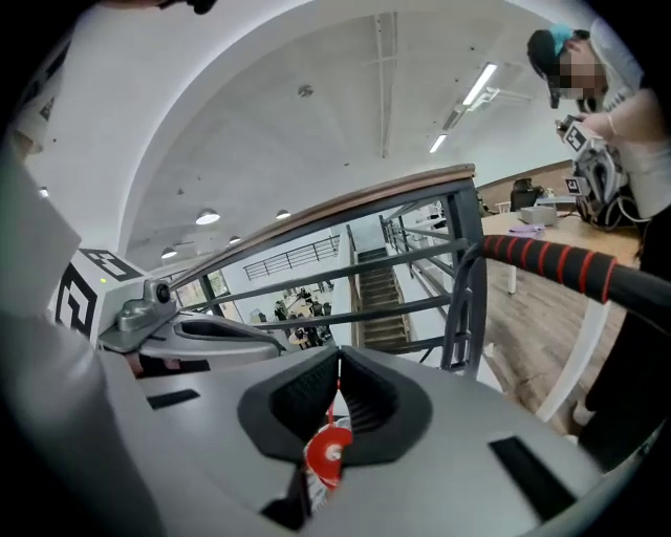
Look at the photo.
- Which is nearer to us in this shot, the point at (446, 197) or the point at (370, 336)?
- the point at (446, 197)
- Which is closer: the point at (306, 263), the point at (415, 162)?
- the point at (415, 162)
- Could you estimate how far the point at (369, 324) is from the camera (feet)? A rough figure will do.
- approximately 15 ft
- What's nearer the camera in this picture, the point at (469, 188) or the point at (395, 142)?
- the point at (469, 188)
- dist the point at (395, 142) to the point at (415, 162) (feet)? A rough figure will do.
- approximately 5 ft
